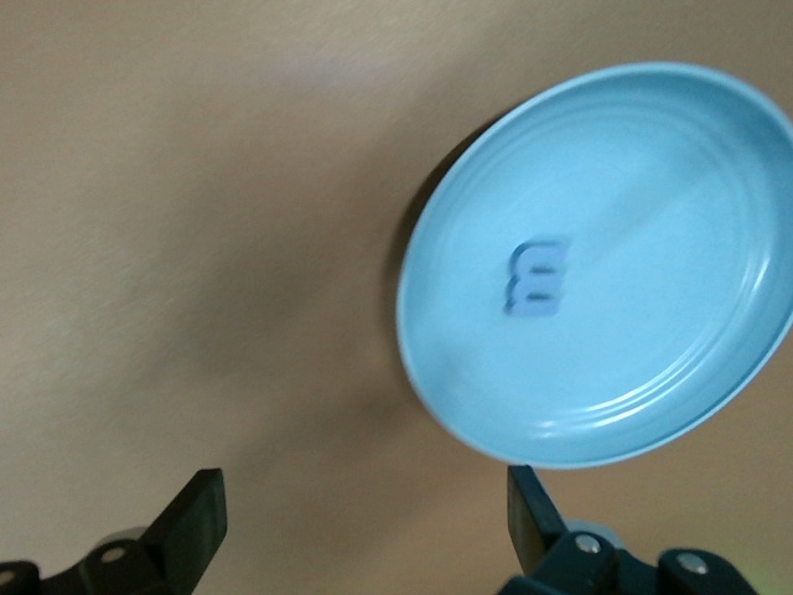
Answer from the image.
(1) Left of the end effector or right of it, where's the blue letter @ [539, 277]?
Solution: right
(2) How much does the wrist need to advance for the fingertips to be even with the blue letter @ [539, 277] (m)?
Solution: 0.070
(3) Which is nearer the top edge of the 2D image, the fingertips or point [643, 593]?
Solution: the fingertips
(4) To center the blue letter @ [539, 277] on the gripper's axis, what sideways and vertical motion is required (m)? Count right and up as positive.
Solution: (0.078, 0.063)
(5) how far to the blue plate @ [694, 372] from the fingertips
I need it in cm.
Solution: 19.6
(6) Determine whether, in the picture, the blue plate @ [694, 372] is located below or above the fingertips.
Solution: above
